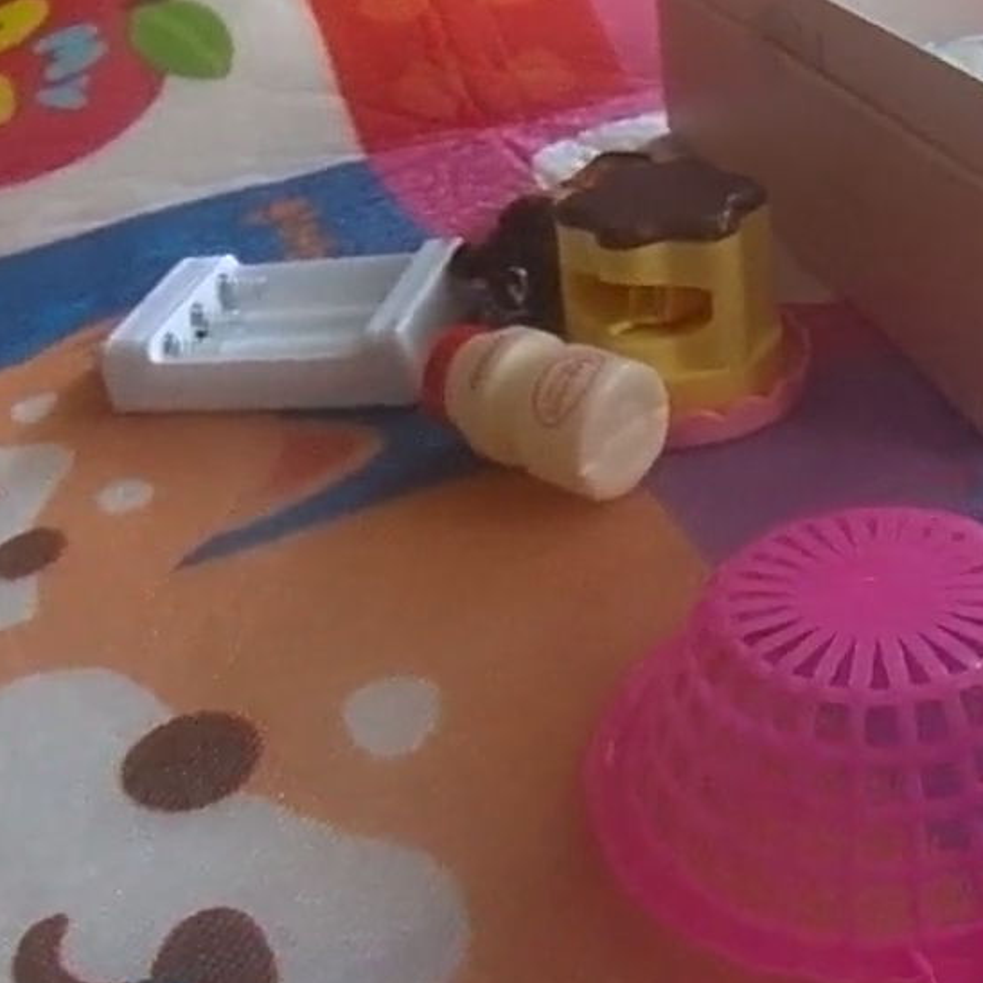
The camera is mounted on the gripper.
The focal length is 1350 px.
(1) Give me the range from the camera to the small white bottle.
Solution: Approx. 23.3 cm
(2) check: width of the small white bottle < 6 cm? True or false?
Solution: True
